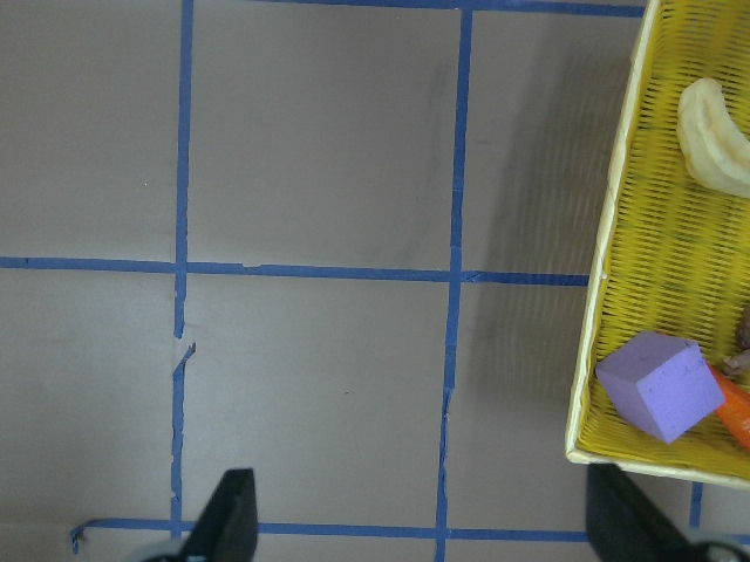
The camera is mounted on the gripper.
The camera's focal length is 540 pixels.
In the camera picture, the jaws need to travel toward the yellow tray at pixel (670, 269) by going up.
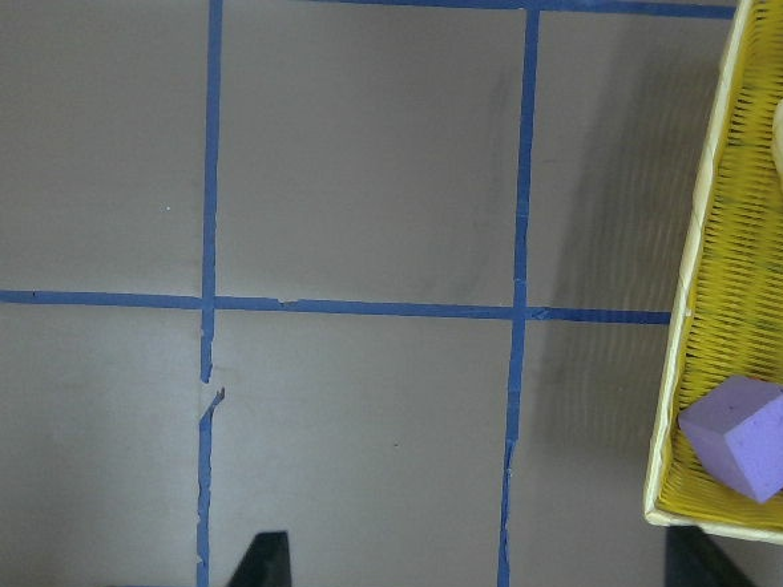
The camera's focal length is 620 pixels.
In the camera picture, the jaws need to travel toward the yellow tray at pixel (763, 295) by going up.
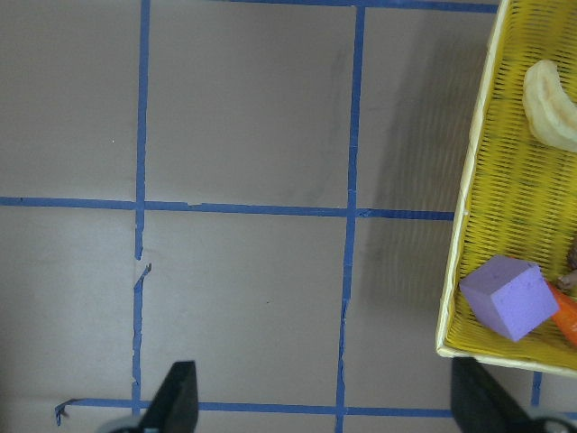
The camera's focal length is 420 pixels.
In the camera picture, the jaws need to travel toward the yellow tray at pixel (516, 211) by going up.
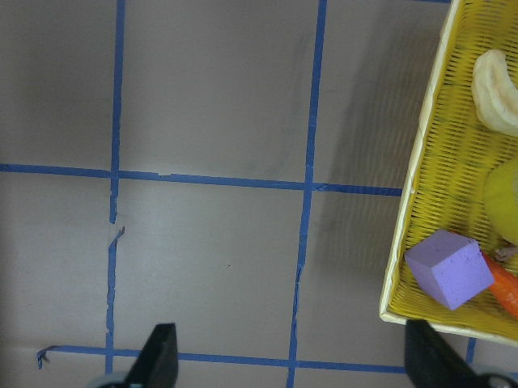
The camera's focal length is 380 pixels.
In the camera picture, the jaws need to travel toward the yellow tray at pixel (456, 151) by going up.
